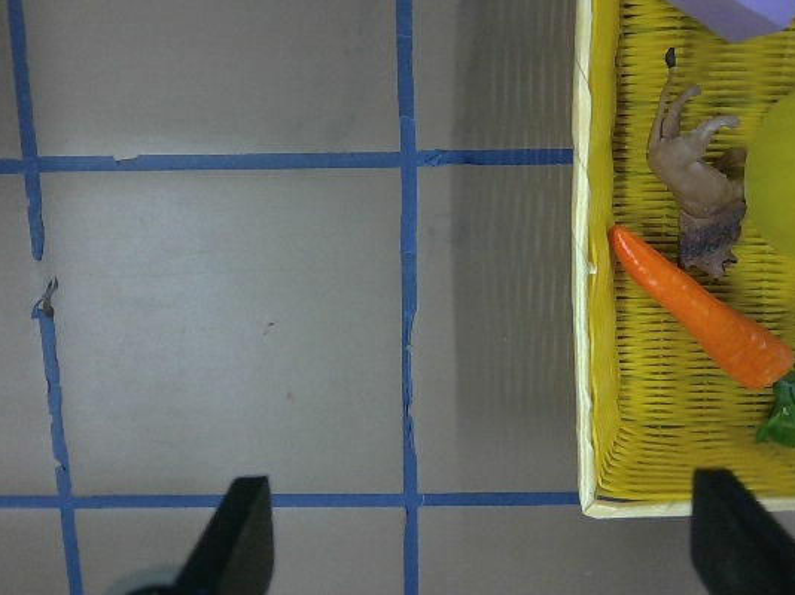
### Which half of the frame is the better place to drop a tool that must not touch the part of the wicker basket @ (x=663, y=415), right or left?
left

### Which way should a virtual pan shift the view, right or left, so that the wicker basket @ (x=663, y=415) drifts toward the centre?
right

